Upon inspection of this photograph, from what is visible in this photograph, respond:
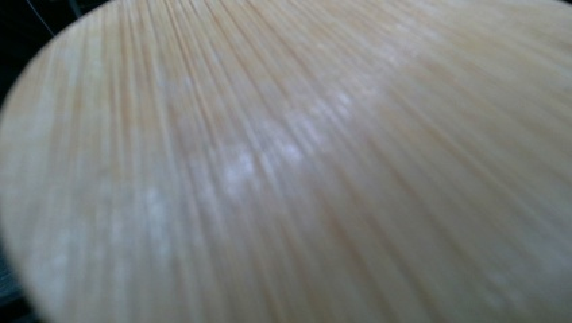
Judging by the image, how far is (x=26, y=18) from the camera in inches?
60.89

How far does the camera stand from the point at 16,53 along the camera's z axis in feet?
5.297

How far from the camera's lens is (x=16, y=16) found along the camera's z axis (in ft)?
5.000

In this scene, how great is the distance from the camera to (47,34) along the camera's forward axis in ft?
5.344

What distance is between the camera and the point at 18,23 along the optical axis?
1.543 m
